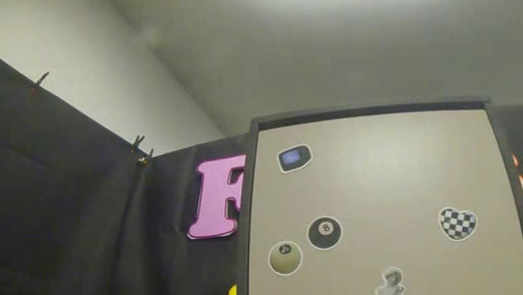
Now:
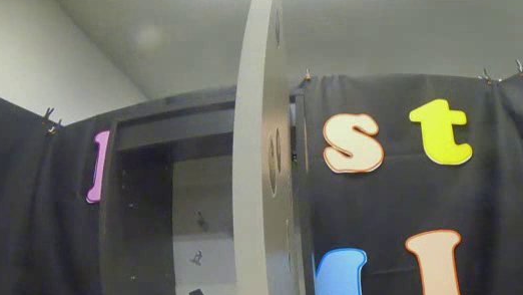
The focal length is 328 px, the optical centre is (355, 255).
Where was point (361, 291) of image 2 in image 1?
out of view
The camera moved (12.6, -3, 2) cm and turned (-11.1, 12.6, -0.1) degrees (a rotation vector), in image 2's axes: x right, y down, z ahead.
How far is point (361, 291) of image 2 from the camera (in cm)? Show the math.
Match in image 1: out of view, so can't triangulate
Estimated depth ~ 83.1 cm
